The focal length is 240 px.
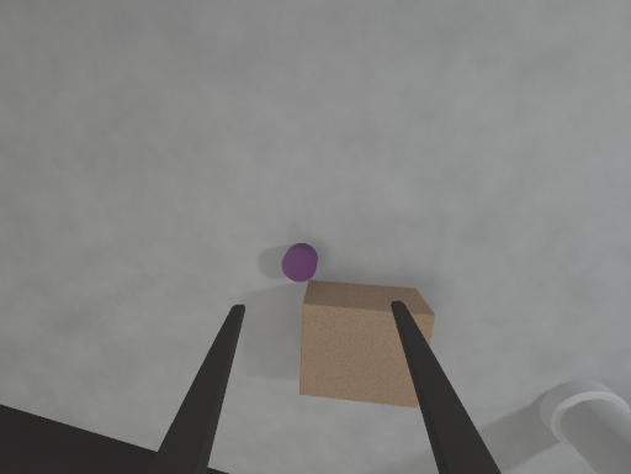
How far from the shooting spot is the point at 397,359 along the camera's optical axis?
0.252 m

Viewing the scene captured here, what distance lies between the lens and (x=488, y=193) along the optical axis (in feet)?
0.860

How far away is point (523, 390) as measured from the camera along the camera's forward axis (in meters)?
0.317

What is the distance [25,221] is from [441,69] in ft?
1.785

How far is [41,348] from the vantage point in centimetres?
37.0

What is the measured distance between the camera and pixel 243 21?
0.798 feet

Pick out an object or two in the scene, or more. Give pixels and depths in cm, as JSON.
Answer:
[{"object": "box", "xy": [358, 342], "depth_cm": 25.1}, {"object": "cylinder", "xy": [300, 262], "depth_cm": 27.3}]

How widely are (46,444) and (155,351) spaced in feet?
1.211

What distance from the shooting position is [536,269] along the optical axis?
10.93 inches

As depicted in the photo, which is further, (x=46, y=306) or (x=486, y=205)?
(x=46, y=306)

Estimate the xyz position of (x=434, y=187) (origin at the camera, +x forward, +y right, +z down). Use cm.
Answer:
(26.5, 13.3, -5.6)

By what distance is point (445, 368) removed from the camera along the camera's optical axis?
319 millimetres

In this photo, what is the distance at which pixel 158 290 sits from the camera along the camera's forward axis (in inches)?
12.89

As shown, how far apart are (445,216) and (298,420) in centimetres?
35.9

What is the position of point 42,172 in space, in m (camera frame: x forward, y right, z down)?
(0.300, -0.346, -0.082)

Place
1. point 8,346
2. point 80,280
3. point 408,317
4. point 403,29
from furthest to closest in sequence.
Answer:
point 8,346 > point 80,280 > point 403,29 > point 408,317

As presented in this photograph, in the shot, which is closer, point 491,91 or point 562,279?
point 491,91

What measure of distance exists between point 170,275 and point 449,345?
38.1cm
